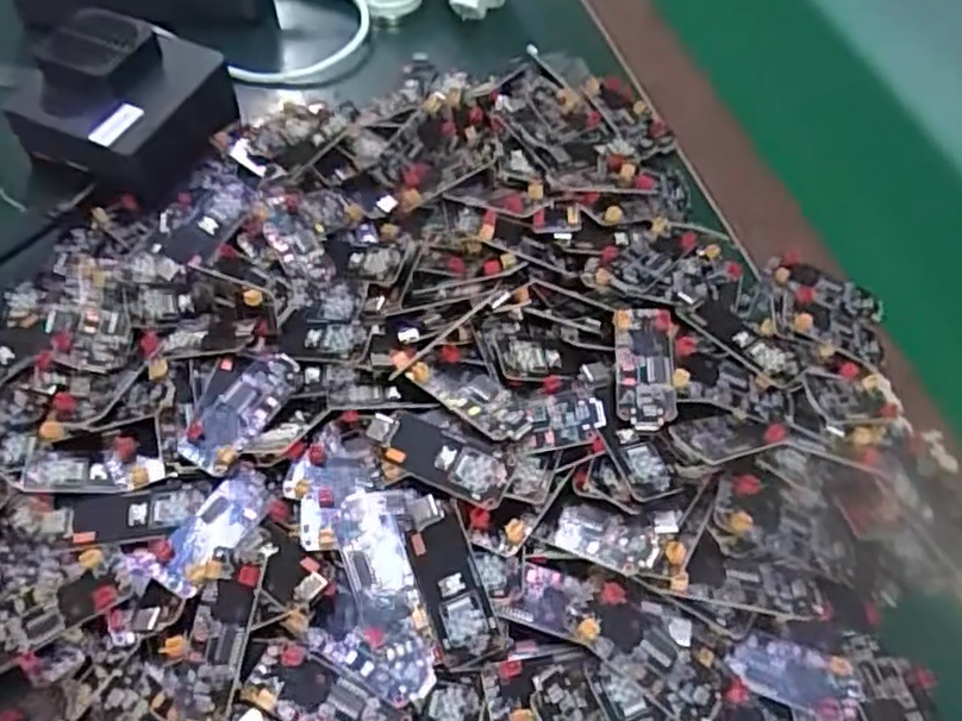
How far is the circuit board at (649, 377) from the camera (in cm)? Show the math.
Edge pixels: (642, 308), (647, 432)
Real span: about 4.3 cm
Apparent span = sqrt((647 - 642)^2 + (432 - 308)^2) = 124 px
Focal length: about 780 px
Depth = focal length * real span / apparent span = 780 * 4.3 / 124 = 27.0 cm
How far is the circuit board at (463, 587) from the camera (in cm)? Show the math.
Edge pixels: (426, 527), (481, 663)
Real span: about 4.5 cm
Apparent span = sqrt((481 - 426)^2 + (663 - 527)^2) = 147 px
Depth = focal length * real span / apparent span = 780 * 4.5 / 147 = 23.9 cm
